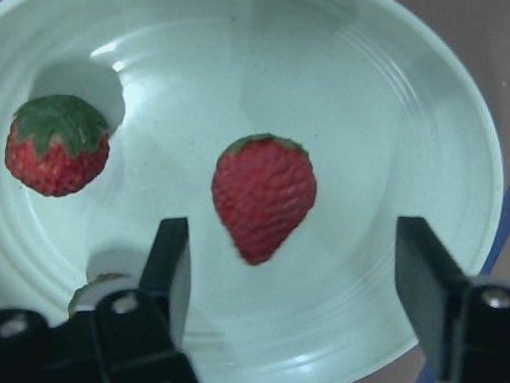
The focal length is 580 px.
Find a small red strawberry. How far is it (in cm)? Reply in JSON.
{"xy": [263, 179], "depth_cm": 18.8}
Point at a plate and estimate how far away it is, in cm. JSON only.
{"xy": [202, 46], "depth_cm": 18.0}
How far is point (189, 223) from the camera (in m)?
0.218
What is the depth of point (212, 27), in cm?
17.6
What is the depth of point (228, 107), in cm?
19.3
